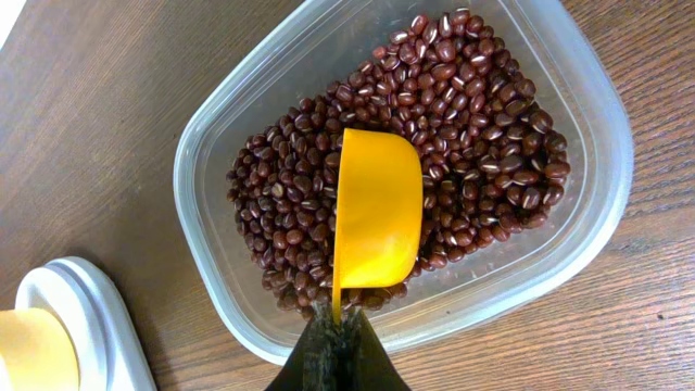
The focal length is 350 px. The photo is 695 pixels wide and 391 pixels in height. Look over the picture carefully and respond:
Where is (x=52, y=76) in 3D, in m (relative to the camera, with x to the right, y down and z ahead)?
(-0.293, -0.119, 0.350)

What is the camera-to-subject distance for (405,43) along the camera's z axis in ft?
0.458

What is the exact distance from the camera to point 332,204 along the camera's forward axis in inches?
6.07

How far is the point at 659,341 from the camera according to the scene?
0.142m

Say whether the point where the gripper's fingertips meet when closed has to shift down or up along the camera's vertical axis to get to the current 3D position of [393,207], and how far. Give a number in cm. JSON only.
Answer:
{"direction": "up", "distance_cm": 3.0}

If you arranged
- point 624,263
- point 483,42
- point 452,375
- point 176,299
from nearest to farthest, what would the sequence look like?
point 483,42 → point 624,263 → point 452,375 → point 176,299

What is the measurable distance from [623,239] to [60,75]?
0.463m

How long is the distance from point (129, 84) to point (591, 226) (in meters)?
0.332

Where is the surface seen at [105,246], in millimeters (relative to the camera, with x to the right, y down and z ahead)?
(-224, 48, 328)

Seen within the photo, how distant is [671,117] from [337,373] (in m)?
0.157

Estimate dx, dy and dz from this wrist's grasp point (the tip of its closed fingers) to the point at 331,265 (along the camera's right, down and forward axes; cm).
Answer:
(-0.5, -0.4, 5.7)

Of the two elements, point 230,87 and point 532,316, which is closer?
point 230,87

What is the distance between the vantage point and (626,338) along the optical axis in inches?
5.78

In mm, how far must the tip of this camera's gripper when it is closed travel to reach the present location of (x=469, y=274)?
63

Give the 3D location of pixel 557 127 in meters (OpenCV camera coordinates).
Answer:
(0.074, -0.023, 0.122)

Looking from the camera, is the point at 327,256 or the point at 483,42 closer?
the point at 483,42

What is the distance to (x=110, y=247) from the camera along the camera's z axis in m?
0.325

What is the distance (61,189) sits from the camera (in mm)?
360

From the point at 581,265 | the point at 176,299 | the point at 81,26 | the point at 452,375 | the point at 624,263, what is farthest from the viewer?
the point at 81,26

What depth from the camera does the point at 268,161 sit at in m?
0.167

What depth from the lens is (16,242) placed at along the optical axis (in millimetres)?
421

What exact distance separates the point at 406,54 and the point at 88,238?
0.356m

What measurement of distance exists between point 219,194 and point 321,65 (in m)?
0.078

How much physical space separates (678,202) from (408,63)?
0.118 meters

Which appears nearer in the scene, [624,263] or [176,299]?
[624,263]

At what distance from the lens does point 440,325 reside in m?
0.113

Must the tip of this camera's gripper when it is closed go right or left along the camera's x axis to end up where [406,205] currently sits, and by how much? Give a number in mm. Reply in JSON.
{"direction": "right", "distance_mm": 21}
